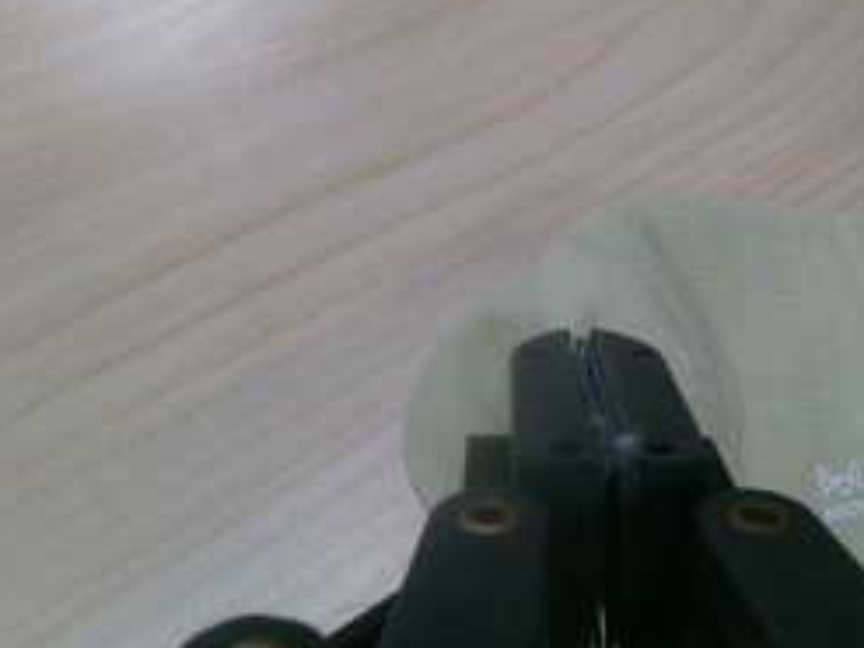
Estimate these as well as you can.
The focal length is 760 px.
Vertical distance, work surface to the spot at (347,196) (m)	0.000
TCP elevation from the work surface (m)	0.043
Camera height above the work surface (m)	0.144
